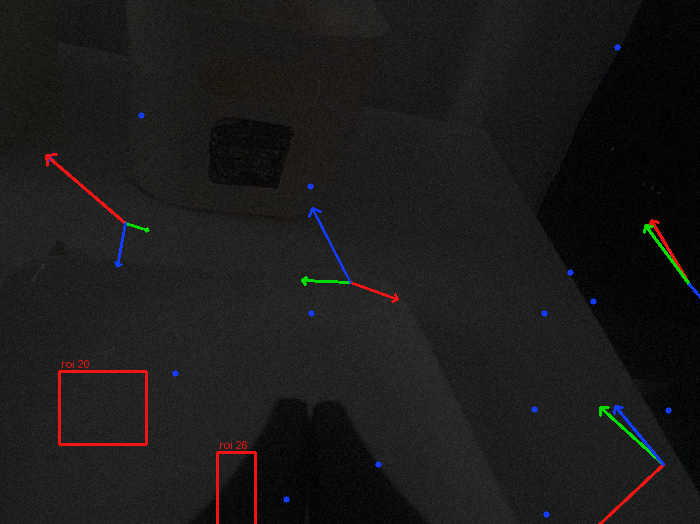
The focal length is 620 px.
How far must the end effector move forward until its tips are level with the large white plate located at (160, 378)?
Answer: approx. 19.8 centimetres
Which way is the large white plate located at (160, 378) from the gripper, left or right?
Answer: left
